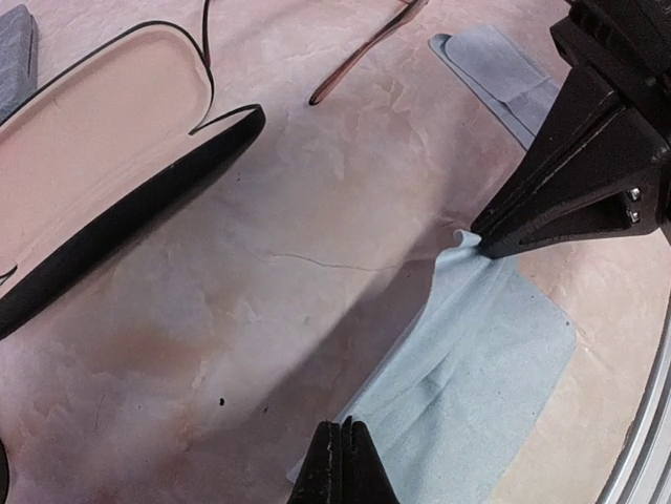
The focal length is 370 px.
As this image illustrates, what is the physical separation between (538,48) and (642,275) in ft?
0.628

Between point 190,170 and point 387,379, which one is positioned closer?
point 190,170

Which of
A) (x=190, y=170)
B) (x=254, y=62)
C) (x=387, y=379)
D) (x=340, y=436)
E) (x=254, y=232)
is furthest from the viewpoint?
(x=254, y=62)

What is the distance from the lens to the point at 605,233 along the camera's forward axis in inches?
4.86

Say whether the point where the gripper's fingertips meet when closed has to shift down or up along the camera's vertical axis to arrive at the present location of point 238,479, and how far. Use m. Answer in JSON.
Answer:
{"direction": "down", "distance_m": 0.036}

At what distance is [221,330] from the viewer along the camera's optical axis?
0.142 meters

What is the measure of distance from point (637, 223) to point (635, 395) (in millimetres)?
104

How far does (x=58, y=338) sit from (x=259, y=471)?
0.107m

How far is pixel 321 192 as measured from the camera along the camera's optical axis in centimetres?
16.8

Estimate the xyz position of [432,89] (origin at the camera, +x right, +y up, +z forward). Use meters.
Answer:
(0.057, 0.096, 0.201)

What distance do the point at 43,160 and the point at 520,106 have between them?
0.271m

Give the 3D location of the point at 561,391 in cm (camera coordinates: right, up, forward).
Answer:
(10.4, -6.4, 14.2)

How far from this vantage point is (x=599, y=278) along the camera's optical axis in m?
0.165

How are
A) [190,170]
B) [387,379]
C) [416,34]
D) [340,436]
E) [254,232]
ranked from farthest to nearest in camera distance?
[416,34], [254,232], [387,379], [190,170], [340,436]

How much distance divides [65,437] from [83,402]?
2.0cm

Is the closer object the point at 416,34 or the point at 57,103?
the point at 57,103

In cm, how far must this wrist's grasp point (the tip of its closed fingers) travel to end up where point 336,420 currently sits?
4.0

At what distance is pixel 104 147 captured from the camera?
0.151 meters

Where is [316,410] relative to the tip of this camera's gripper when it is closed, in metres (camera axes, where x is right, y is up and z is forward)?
(-0.009, -0.010, 0.040)

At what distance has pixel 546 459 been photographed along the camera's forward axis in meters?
0.130

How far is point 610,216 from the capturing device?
12.1 centimetres

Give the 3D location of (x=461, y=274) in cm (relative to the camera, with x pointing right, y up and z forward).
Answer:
(5.0, -0.9, 14.2)

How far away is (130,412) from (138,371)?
18 mm

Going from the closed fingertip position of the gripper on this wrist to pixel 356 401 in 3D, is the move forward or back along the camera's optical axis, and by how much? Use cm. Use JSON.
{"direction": "forward", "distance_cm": 4.0}

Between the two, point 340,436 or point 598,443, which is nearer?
point 340,436

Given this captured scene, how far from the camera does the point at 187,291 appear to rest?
0.146 metres

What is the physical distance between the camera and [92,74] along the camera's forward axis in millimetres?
135
